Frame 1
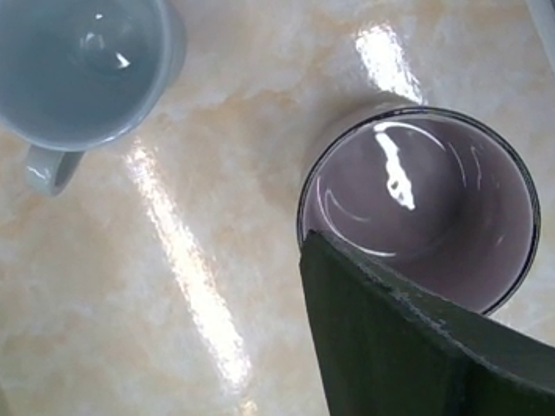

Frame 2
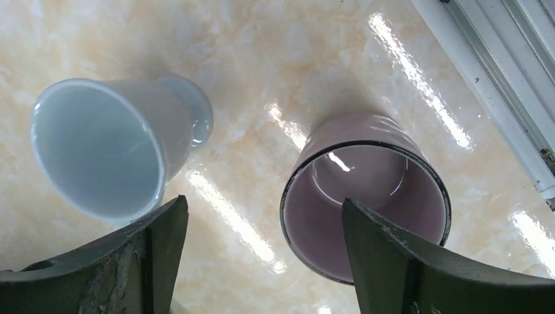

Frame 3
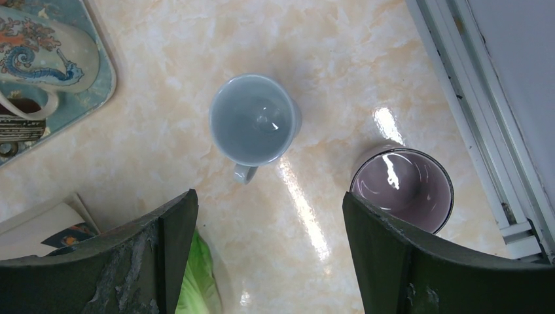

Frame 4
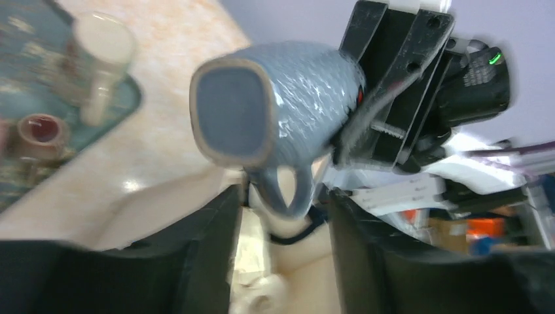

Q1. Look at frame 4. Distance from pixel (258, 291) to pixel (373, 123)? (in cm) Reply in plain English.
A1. As the crow flies, pixel (373, 123) to pixel (258, 291) is 34.8 cm.

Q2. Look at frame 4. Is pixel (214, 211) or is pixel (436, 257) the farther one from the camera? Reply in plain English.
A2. Depth comparison of pixel (214, 211) and pixel (436, 257): the farther is pixel (214, 211).

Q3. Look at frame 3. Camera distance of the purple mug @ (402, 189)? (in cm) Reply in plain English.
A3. The purple mug @ (402, 189) appears at a camera distance of 33.0 cm.

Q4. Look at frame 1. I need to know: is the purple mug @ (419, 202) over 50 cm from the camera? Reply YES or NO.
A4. NO

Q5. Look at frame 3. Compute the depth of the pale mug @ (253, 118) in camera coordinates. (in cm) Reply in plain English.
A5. The camera's distance to the pale mug @ (253, 118) comes out to 33.8 cm.

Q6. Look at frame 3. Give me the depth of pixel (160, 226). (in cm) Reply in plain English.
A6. The distance from the camera to pixel (160, 226) is 10.0 cm.

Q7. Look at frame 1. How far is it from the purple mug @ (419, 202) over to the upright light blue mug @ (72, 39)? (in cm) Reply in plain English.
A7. A string stretched from the purple mug @ (419, 202) to the upright light blue mug @ (72, 39) would measure 19.2 cm.

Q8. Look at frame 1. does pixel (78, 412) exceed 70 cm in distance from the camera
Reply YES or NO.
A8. NO

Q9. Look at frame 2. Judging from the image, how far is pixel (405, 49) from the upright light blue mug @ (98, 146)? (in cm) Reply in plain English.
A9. In the real scene, pixel (405, 49) and the upright light blue mug @ (98, 146) are separated by 22.1 cm, point to point.

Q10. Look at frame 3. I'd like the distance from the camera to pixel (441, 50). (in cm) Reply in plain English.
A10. In camera coordinates, pixel (441, 50) has a depth of 31.9 cm.

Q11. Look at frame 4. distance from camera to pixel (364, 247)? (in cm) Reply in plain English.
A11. In camera coordinates, pixel (364, 247) has a depth of 7.8 cm.

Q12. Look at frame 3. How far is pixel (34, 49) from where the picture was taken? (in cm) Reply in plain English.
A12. Pixel (34, 49) appears at a camera distance of 32.0 cm.

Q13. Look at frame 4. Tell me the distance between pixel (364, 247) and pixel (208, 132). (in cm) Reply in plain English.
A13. The segment joining pixel (364, 247) and pixel (208, 132) has a length of 7.0 cm.

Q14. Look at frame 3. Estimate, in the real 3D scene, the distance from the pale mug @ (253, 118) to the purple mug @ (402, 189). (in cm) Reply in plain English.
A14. The distance separating the pale mug @ (253, 118) and the purple mug @ (402, 189) is roughly 19.3 cm.

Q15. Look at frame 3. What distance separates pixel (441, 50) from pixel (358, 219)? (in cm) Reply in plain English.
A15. In the real scene, pixel (441, 50) and pixel (358, 219) are separated by 29.0 cm, point to point.

